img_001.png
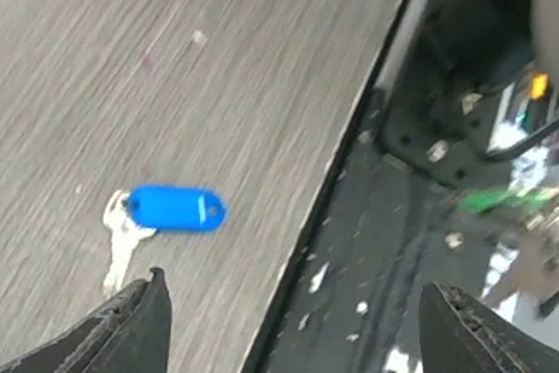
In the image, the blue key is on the left.
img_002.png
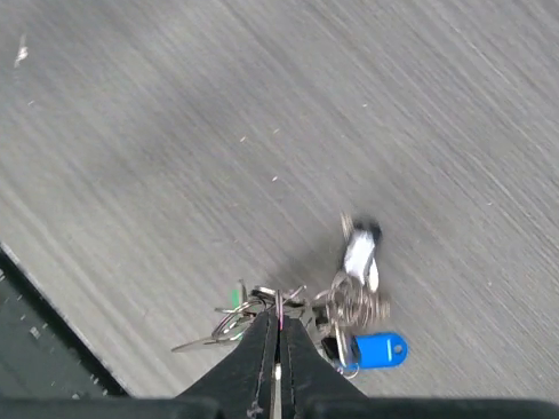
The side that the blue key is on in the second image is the right.
